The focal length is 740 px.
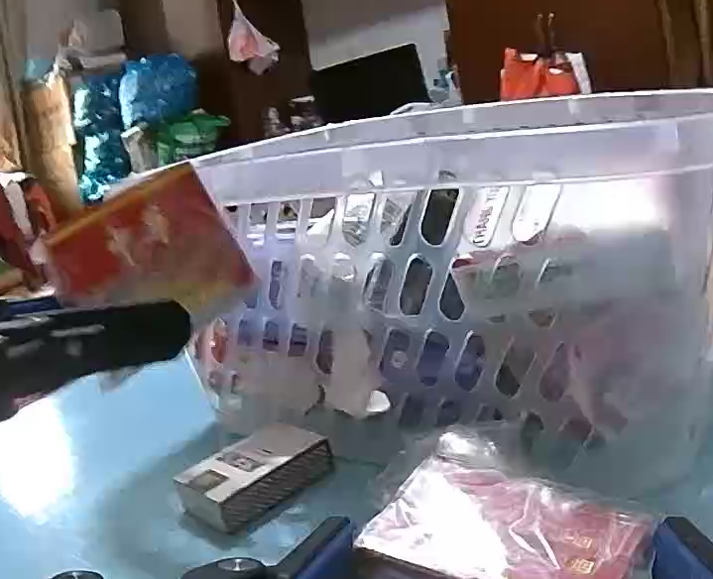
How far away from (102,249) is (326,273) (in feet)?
0.297

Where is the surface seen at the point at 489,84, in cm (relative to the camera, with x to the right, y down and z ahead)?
(44.9, -73.2, 253.6)

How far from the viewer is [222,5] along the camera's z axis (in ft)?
10.577

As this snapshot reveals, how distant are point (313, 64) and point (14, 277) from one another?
170.7cm

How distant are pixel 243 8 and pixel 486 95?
138.2 centimetres

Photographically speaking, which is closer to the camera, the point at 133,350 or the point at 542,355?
the point at 133,350

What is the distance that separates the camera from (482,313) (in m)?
0.238

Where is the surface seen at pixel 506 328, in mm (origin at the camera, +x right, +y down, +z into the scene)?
(48, 12, 234)

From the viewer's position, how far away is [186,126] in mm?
3221

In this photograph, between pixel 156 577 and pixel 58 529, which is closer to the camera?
pixel 156 577

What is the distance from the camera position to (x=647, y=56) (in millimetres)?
2166

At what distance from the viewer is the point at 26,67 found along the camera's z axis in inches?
141.00

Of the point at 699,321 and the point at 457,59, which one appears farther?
the point at 457,59

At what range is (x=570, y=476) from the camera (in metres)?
0.236

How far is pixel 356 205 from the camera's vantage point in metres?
0.247

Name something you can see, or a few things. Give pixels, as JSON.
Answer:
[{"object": "crumpled clear wrapper", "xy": [476, 447]}, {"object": "basket", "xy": [517, 131]}]

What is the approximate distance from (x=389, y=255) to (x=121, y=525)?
0.528ft

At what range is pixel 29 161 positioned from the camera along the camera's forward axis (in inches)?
144.07
